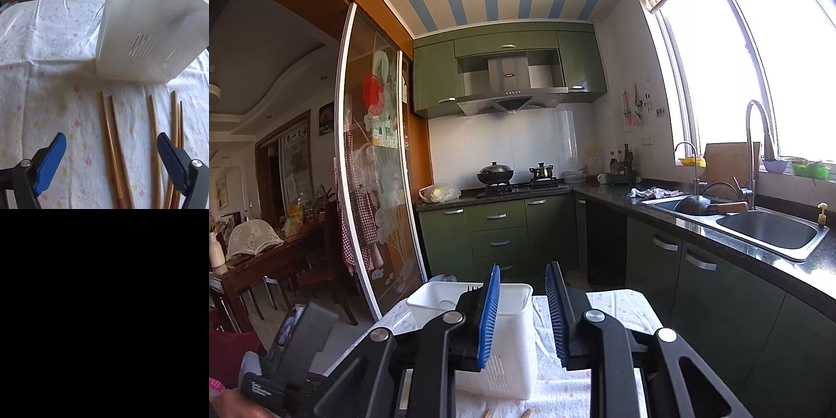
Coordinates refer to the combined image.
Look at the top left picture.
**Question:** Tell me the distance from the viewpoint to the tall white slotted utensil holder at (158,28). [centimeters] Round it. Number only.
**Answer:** 12

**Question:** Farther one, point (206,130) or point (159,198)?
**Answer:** point (206,130)

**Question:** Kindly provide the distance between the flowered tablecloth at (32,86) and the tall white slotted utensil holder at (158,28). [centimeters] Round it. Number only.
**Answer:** 18

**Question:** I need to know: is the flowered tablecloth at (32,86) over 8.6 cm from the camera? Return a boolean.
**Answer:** True

